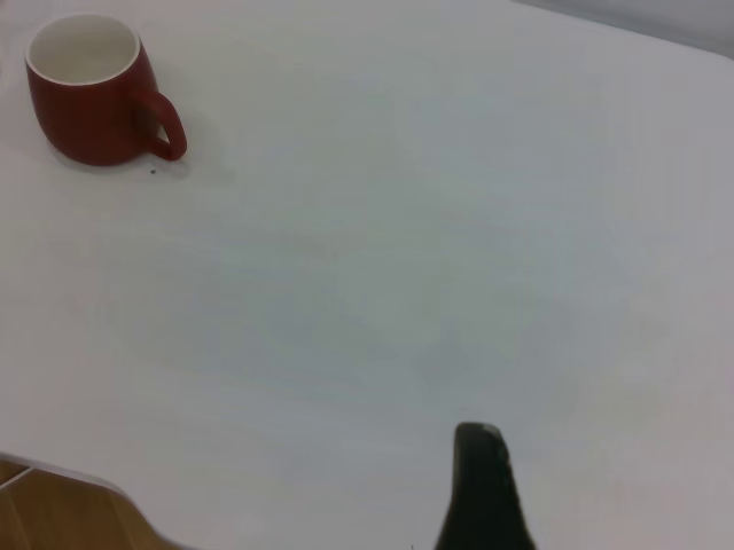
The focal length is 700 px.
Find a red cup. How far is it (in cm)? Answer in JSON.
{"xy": [93, 93], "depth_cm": 50.2}
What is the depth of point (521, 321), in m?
0.530
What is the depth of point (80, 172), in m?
0.564
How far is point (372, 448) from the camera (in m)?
0.470
